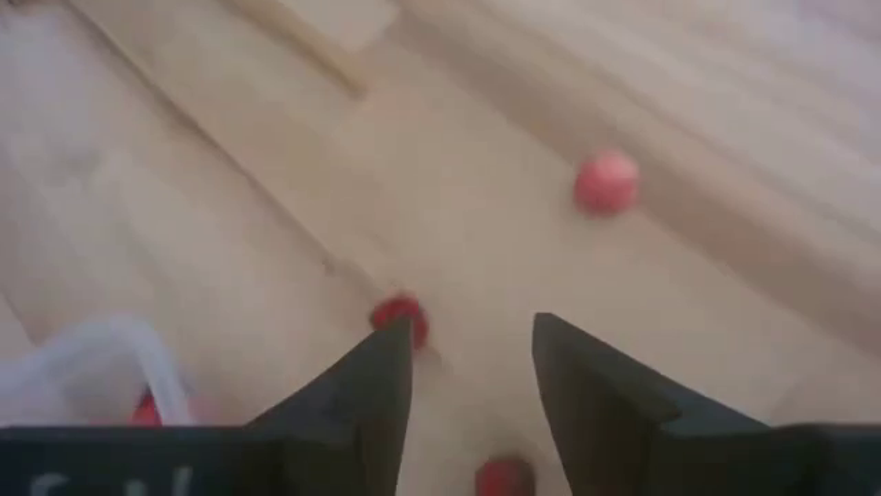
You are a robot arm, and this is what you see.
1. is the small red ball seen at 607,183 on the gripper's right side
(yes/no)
yes
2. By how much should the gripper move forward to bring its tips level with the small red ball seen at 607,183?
9.9 cm
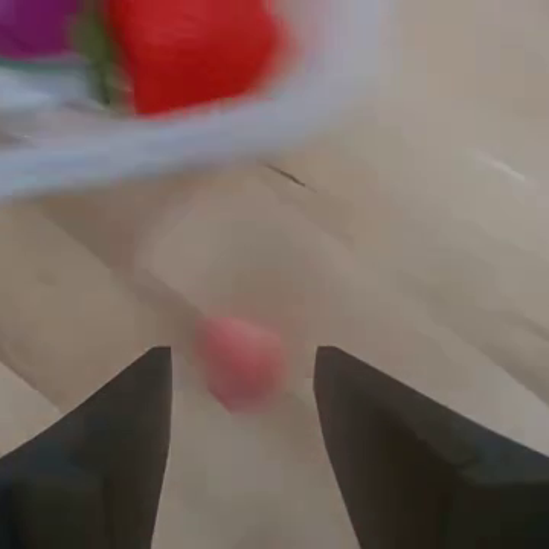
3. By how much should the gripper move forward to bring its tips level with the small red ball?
3.5 cm
